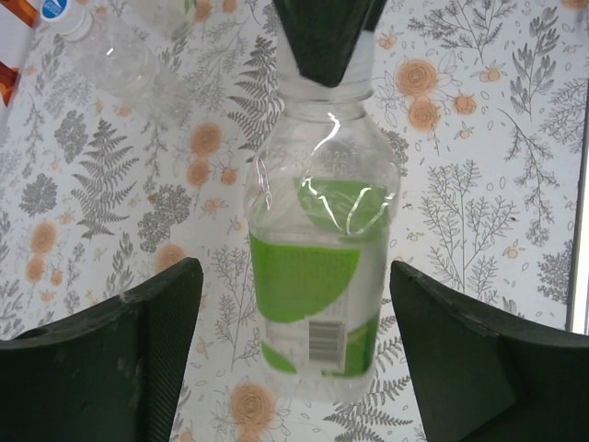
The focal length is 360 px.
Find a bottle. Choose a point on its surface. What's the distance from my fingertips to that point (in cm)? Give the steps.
Where the fingertips would meet: pixel (294, 267), depth ≈ 14.9 cm
Bottle: pixel (107, 52), depth ≈ 32.5 cm
Ahead = object depth − fingertip depth = 32.5 − 14.9 = 17.6 cm
Right of the fingertips ≈ -16.9 cm
Down from the fingertips ≈ -17.2 cm
Straight-line distance = √(ahead² + right² + down²) = √(17.6² + (-16.9)² + (-17.2)²) = 29.9 cm
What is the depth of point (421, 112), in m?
0.356
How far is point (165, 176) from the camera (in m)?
0.426
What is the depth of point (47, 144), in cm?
48.8
